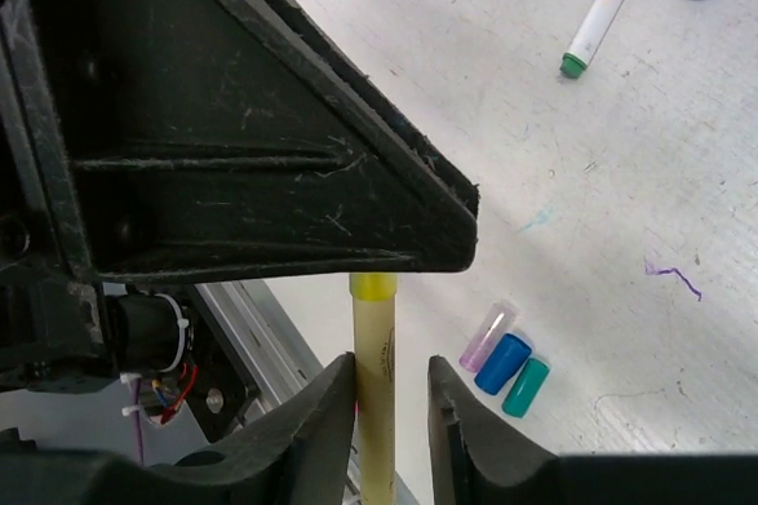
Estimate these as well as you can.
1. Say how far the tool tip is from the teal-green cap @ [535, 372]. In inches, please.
roughly 5.0 in
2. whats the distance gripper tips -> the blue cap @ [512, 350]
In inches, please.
4.8 in from the fingertips.
